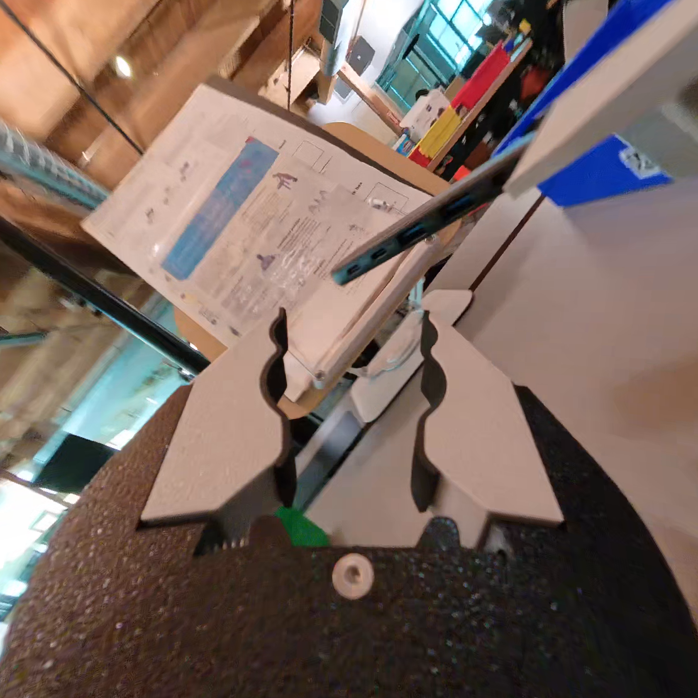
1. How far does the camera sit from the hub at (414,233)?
Approx. 142mm
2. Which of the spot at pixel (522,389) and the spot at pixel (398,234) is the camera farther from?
The spot at pixel (398,234)
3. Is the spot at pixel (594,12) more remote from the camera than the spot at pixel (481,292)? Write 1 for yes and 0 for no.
1
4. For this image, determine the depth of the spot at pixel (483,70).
Approx. 1735mm
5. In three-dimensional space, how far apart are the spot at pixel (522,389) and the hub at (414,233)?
Approx. 82mm
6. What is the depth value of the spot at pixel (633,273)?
Approx. 240mm
